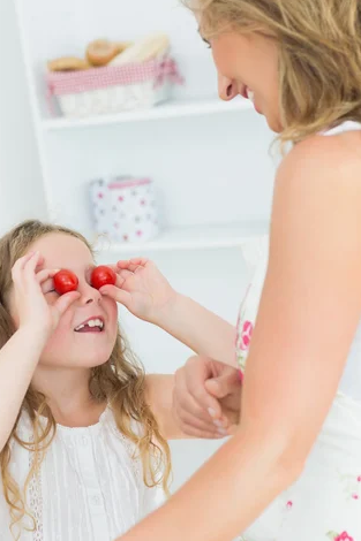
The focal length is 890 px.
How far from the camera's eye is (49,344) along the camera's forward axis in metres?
1.41

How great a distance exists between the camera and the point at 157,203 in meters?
2.49

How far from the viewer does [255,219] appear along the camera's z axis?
2438 millimetres

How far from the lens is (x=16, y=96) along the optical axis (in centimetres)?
256

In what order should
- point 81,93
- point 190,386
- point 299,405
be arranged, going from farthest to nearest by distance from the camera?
1. point 81,93
2. point 190,386
3. point 299,405

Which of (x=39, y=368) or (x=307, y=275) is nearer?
(x=307, y=275)

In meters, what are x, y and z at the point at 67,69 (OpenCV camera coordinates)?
(-0.29, -0.52, 2.29)

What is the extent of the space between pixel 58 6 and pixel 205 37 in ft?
5.48

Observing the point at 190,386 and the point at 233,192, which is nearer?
the point at 190,386

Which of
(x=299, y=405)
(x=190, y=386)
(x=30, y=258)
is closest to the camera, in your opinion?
(x=299, y=405)

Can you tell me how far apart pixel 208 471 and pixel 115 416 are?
0.87m

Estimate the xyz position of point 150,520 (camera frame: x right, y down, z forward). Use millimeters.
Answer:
(-23, 191, 680)

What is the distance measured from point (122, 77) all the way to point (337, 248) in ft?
5.34

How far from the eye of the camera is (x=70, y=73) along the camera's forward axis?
2.23 meters

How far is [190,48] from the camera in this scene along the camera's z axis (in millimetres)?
2367

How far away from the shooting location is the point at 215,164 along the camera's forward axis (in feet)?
7.99

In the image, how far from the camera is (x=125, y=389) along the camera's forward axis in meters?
1.55

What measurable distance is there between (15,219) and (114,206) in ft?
1.25

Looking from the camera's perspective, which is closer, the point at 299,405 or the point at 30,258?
the point at 299,405

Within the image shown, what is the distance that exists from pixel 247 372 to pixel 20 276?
71 cm

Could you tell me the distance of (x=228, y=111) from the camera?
7.45 ft

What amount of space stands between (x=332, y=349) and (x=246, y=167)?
1776 mm

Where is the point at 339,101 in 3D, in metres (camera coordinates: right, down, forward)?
(0.14, -0.15, 0.77)
